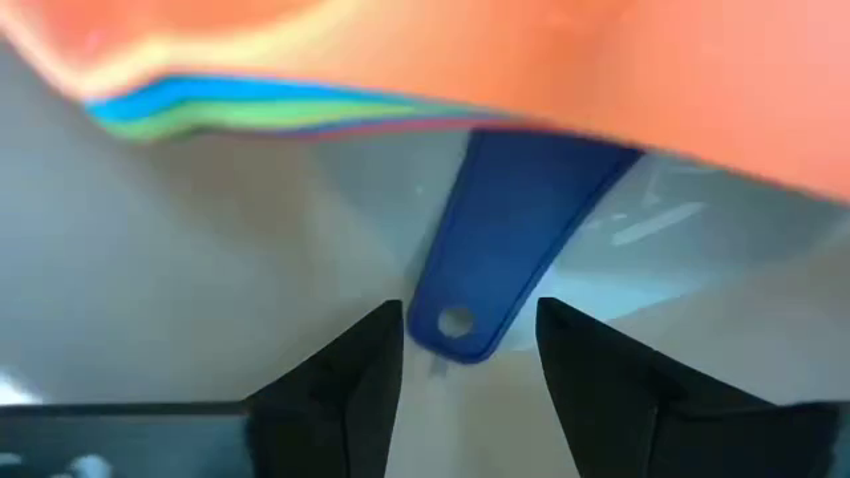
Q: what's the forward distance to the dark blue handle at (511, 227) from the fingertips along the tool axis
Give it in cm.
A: ~1.9 centimetres
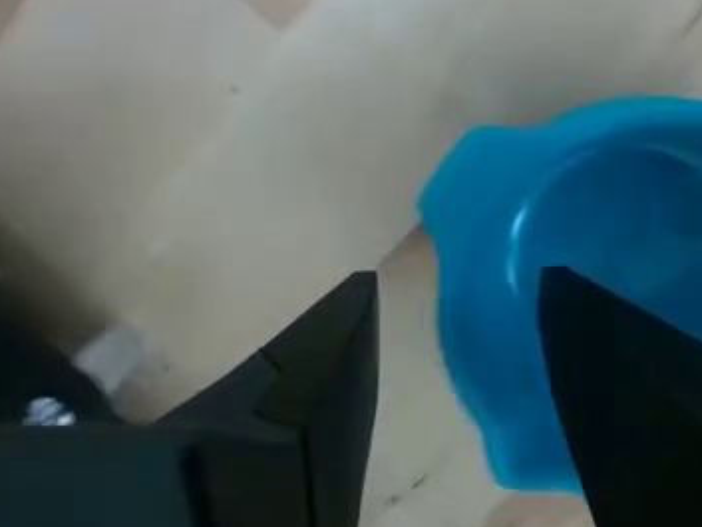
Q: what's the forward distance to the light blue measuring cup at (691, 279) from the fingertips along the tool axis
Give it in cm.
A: ~0.9 centimetres
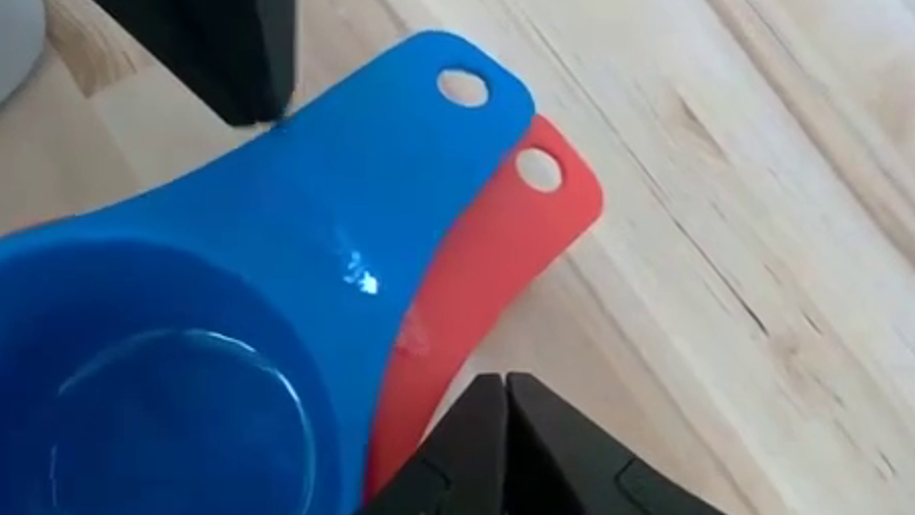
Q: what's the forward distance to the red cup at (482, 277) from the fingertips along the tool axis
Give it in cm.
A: ~1.2 centimetres
